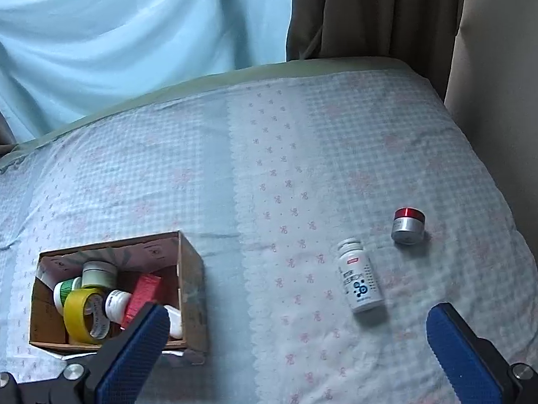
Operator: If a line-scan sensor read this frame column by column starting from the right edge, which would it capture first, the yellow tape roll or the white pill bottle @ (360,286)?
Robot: the white pill bottle
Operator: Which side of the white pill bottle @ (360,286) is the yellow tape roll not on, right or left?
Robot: right
